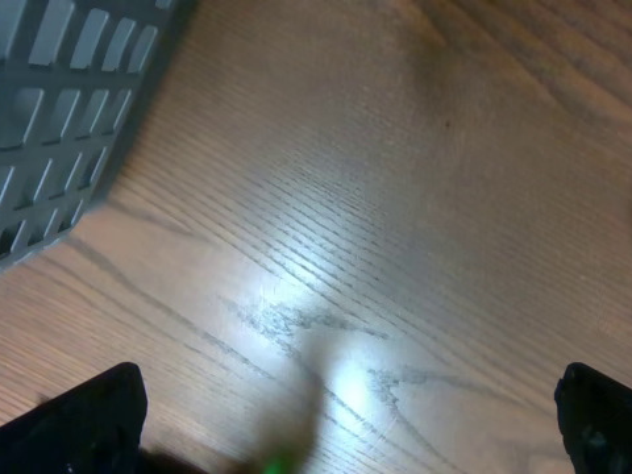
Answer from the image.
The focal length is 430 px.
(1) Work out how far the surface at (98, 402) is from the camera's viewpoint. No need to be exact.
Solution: About 8 centimetres from the camera.
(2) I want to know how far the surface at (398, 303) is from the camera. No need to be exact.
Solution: Approximately 29 centimetres.
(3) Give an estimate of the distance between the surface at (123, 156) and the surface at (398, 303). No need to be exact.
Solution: About 22 centimetres apart.
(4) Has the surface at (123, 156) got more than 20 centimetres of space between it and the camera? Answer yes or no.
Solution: yes
